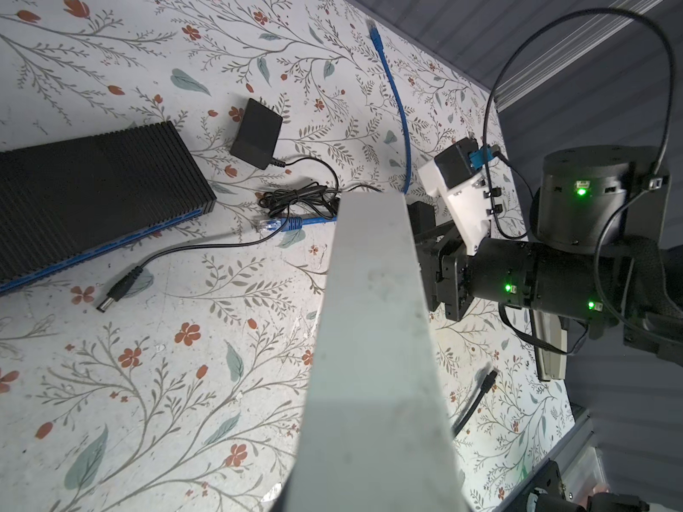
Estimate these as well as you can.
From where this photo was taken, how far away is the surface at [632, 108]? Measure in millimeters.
512 mm.
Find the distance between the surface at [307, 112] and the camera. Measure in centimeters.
35.0 cm.
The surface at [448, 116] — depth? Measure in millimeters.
532 mm.
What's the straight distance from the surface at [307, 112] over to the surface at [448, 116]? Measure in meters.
0.318 m.
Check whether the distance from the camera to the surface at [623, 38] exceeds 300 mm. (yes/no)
Yes.
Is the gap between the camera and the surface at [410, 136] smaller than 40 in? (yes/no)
Yes.
